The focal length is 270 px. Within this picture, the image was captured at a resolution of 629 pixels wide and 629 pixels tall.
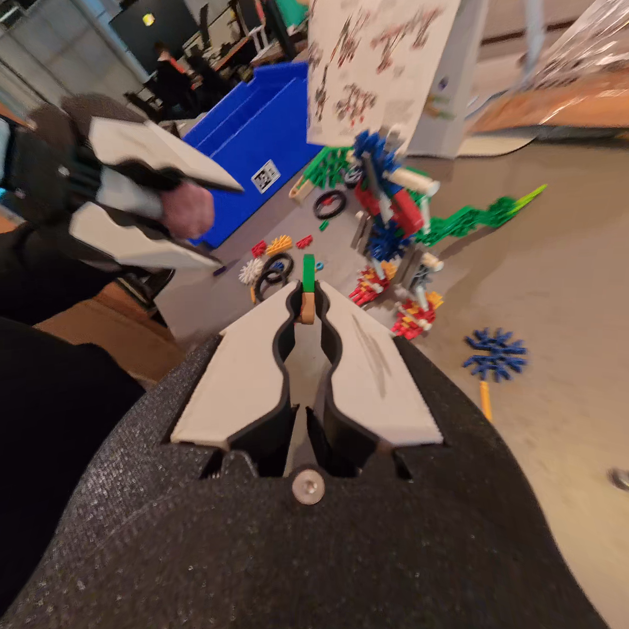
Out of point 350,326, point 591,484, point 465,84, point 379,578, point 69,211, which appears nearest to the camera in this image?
point 379,578

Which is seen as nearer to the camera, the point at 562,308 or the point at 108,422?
the point at 562,308

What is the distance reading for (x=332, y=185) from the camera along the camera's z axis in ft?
0.587

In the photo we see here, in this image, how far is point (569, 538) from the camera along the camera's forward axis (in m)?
0.137

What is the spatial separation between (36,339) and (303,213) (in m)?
0.318

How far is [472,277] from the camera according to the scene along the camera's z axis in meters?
0.225

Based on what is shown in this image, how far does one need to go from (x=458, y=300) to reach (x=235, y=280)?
275 mm

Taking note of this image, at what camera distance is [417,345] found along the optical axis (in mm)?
218

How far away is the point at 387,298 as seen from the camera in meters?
0.251

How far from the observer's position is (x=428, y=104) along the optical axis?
0.250 meters

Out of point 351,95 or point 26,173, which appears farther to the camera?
point 351,95

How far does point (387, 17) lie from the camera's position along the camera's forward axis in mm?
203

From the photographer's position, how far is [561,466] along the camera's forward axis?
151 millimetres

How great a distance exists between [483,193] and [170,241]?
27.2 cm

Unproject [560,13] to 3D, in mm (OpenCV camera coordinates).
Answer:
(303, -372, 337)

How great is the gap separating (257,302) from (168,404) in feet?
0.872

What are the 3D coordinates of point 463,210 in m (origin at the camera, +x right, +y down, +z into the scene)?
(0.113, -0.079, 0.209)

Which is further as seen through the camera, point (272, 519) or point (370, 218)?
point (370, 218)

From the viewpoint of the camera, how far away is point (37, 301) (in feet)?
1.009

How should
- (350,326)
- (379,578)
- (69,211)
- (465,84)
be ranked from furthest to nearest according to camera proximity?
(465,84) > (69,211) > (350,326) > (379,578)

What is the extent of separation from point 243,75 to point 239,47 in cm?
27.1

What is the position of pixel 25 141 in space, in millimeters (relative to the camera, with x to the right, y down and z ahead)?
(-184, -111, 171)

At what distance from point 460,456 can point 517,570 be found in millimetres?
20
